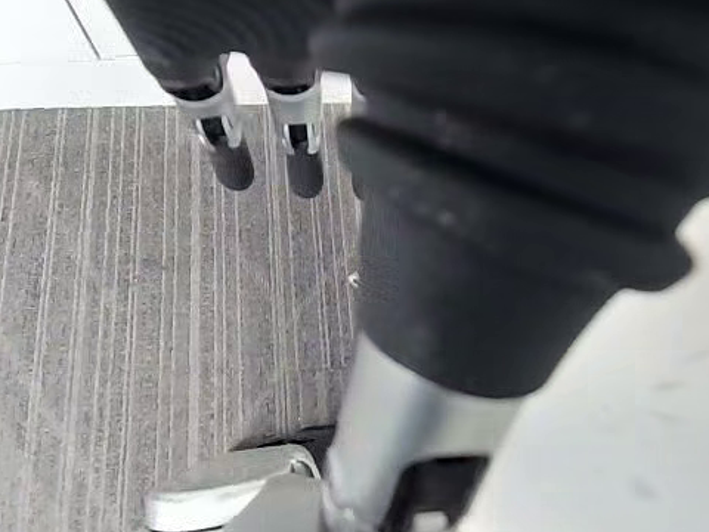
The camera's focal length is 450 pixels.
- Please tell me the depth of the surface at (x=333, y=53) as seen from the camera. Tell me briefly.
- About 2.5 in from the camera.
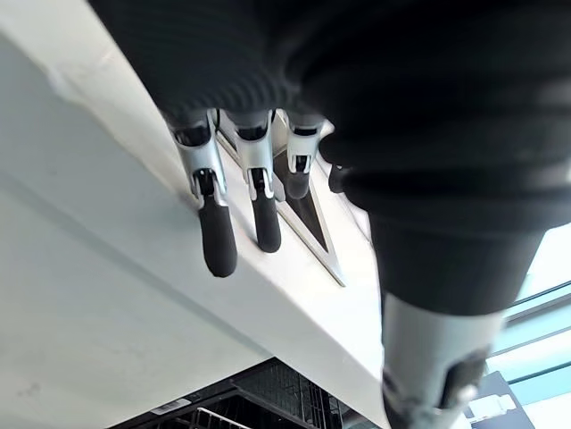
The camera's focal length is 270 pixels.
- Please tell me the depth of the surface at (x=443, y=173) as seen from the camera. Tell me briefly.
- About 2.1 in from the camera.
